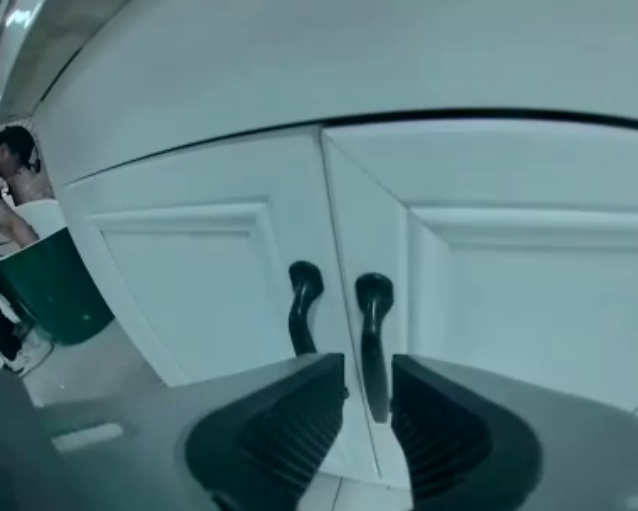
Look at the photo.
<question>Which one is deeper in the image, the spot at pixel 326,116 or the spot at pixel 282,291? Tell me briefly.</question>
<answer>That's the spot at pixel 282,291.</answer>
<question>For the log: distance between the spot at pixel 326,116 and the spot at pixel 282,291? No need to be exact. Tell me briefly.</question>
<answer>Best guess: 98 mm.</answer>
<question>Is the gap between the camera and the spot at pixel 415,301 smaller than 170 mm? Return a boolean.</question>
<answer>True</answer>
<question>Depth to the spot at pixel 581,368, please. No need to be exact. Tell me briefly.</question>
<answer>Maybe 99 mm.</answer>
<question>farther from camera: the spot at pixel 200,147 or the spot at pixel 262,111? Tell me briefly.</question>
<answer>My answer is the spot at pixel 200,147.</answer>
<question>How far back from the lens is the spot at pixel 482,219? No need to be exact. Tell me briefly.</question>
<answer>The depth is 83 mm.</answer>
